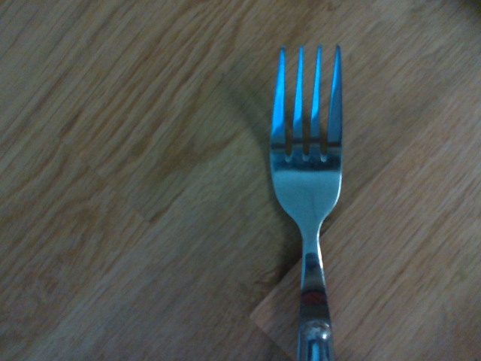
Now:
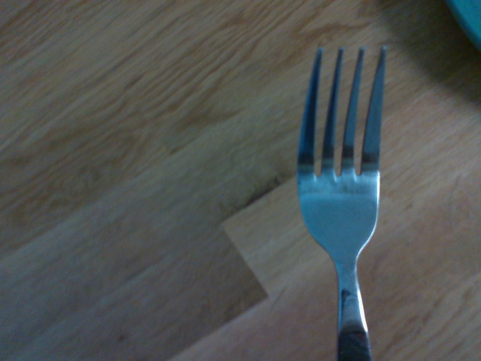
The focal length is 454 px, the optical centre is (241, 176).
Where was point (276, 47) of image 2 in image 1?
[272, 24]
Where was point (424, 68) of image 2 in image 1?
out of view
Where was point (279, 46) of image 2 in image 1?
[276, 21]
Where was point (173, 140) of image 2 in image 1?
[150, 199]
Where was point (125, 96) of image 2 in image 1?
[63, 149]
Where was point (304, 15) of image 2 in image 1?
out of view
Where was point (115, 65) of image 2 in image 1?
[35, 104]
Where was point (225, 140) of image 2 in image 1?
[227, 182]
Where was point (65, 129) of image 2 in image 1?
out of view
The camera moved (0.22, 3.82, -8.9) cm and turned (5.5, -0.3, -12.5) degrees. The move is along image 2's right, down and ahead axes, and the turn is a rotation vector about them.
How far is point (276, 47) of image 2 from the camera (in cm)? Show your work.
Match in image 1: (272, 24)
Lens distortion: small
Corrected for the turn = (272, 24) rotated by (-5.5, 0.3, 12.5) degrees = (300, 81)
Shift in y = 81 - 47 = 34 px
Pixels from centre = 81 - 176 = -95 px
Depth = (focal length * move down - pixels from centre * move ahead) / shift = (454 * 3.82 - (-95) * (-8.9)) / 34 = (1734.28 - 845.5) / 34 = 888.78 / 34 = 26.1 cm
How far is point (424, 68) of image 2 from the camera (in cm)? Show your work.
Match in image 1: out of view, so can't triangulate
Depth by eye ≈ 25.9 cm
